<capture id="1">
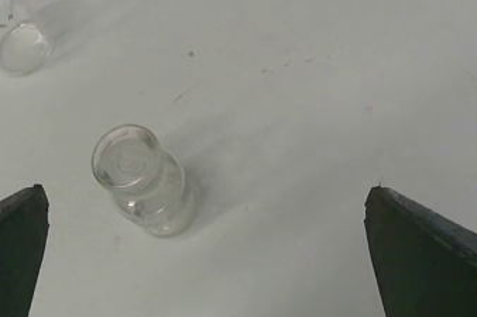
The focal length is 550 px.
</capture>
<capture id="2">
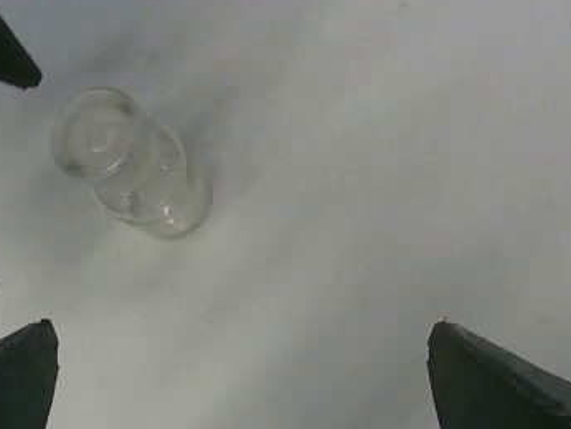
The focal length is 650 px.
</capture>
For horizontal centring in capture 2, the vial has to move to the right.
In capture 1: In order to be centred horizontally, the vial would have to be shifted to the right.
